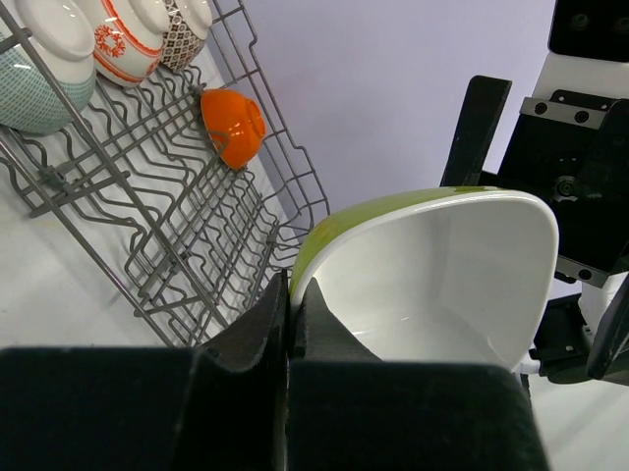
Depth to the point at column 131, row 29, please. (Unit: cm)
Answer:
around 34.0 cm
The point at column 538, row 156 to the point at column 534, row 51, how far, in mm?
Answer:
around 502 mm
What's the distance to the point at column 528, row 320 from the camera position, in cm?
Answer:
around 16.3 cm
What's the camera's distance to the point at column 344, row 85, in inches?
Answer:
around 25.6 in
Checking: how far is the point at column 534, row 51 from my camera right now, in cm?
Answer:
around 59.3 cm
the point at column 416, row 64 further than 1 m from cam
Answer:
no
